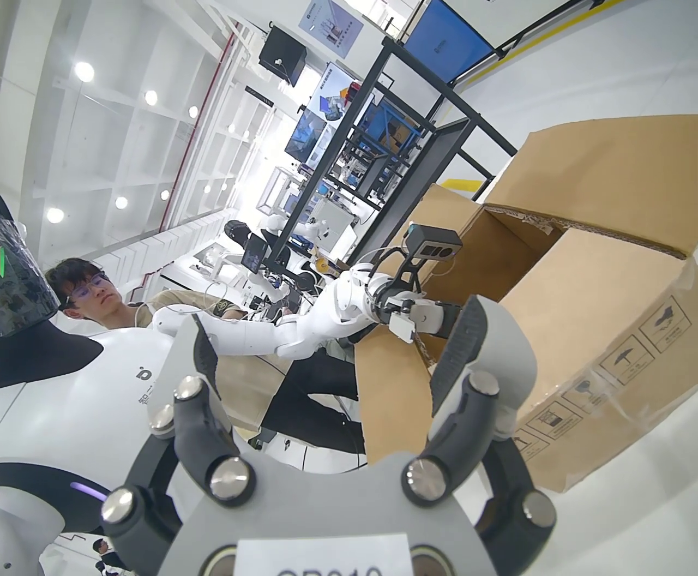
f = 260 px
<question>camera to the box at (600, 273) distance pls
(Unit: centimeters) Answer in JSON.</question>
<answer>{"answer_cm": 22.1}</answer>
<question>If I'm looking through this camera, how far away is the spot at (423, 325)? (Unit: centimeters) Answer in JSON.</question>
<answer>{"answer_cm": 34.2}</answer>
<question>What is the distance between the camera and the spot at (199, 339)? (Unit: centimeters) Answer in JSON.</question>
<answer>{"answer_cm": 9.9}</answer>
